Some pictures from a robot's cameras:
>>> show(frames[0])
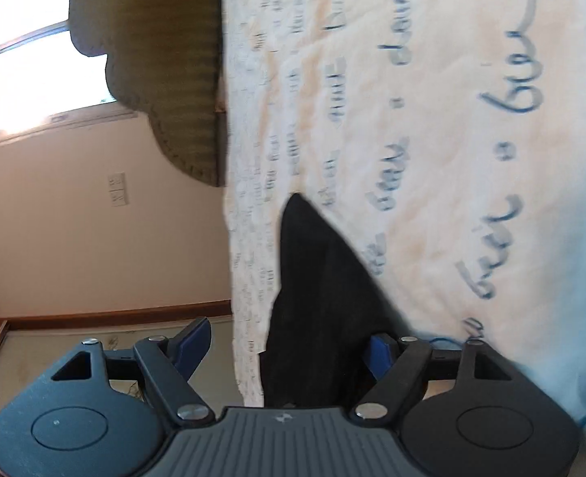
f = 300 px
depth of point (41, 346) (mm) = 1312
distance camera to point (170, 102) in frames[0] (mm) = 1204
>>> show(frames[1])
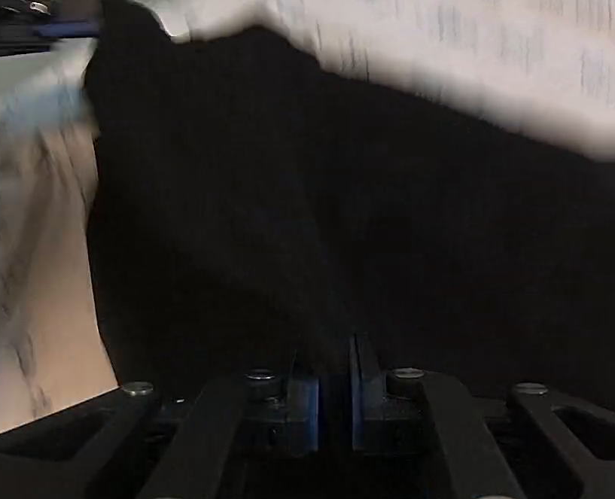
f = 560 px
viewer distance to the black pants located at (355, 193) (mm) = 255
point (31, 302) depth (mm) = 273
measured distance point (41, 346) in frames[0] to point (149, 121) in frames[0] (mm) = 1498
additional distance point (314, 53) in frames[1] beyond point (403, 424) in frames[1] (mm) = 258
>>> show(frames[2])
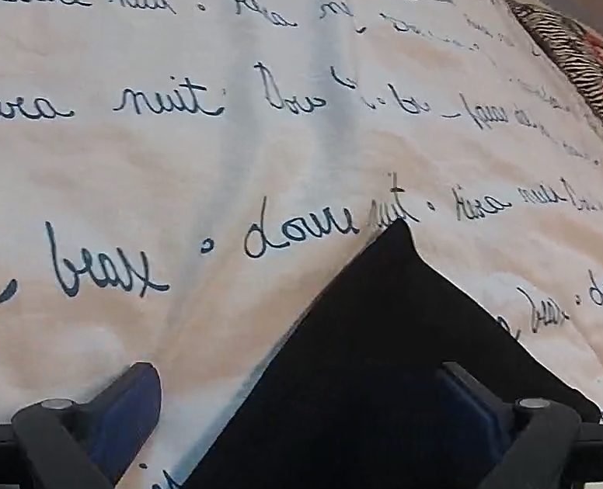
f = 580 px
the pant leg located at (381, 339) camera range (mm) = 169
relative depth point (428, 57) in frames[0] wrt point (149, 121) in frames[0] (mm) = -1140
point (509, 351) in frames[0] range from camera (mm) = 75
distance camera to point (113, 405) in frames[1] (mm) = 83
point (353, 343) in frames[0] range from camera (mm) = 121
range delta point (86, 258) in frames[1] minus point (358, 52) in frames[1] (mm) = -55
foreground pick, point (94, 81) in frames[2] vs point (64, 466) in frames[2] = point (64, 466) in frames[2]
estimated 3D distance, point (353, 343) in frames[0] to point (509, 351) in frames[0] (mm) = 65
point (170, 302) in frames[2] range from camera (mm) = 165
